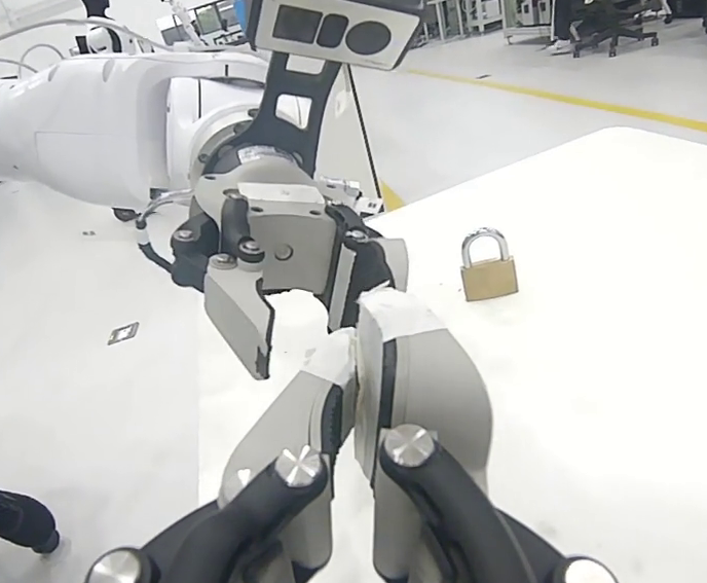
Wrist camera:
(1) does the camera sit more than 2 m from pixel (640, 63)
Solution: Yes
(2) does the camera sit more than 0.8 m from pixel (56, 431)
Solution: Yes
(3) does the camera sit more than 1 m from pixel (496, 140)
Solution: Yes
(4) does the camera sit more than 0.5 m from pixel (607, 557)
Solution: No
(5) does the camera sit more than 0.2 m from pixel (692, 429)
Solution: Yes
